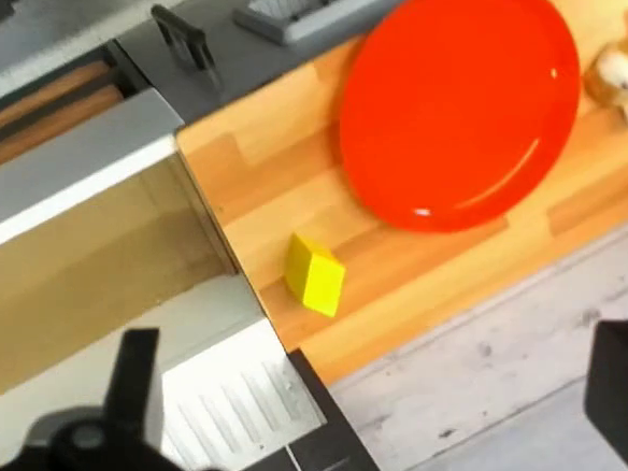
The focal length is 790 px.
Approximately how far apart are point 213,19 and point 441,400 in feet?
1.51

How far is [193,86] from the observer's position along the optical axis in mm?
623

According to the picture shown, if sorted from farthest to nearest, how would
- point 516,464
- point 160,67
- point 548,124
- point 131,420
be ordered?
point 160,67 → point 548,124 → point 516,464 → point 131,420

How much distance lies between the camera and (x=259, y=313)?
2.025ft

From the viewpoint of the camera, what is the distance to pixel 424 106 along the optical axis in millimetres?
581

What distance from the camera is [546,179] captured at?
634 mm

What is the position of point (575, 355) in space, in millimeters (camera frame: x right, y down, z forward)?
(187, 87, 584)

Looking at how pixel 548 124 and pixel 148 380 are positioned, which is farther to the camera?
pixel 548 124

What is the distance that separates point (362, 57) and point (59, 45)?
62.3cm

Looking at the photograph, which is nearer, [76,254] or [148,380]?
[148,380]

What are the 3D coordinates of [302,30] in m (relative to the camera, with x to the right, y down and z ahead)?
(-0.010, -0.156, 0.612)

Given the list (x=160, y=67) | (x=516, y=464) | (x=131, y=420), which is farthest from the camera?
(x=160, y=67)

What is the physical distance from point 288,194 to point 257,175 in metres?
0.03

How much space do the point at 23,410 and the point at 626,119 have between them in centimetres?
53.4

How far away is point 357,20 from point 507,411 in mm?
300

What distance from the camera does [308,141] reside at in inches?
22.21

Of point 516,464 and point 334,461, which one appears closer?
point 516,464

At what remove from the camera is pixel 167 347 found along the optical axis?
62.5 centimetres

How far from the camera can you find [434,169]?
60.1 centimetres

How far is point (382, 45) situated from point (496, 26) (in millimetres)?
84

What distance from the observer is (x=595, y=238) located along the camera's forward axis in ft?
2.19

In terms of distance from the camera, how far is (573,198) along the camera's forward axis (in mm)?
648

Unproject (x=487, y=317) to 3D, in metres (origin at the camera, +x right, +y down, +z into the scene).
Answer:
(0.137, 0.066, 0.643)
